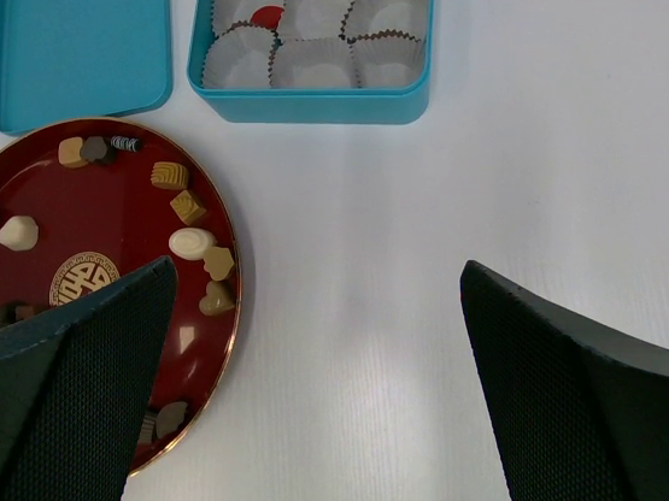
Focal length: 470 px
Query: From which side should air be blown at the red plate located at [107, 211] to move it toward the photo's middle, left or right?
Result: Left.
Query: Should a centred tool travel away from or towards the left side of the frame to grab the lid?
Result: Towards.
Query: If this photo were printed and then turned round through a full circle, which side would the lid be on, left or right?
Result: Left.
